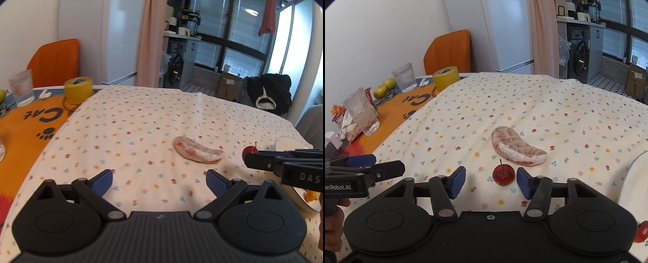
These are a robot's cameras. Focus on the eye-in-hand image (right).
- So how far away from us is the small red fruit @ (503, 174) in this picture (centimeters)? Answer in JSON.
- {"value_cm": 16.1}
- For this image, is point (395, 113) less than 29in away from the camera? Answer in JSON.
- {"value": true}
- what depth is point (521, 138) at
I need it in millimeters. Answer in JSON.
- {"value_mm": 218}
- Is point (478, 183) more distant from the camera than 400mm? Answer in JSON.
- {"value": false}
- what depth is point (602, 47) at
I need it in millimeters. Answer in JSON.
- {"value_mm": 1550}
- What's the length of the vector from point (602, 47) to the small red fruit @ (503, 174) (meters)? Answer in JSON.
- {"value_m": 2.582}
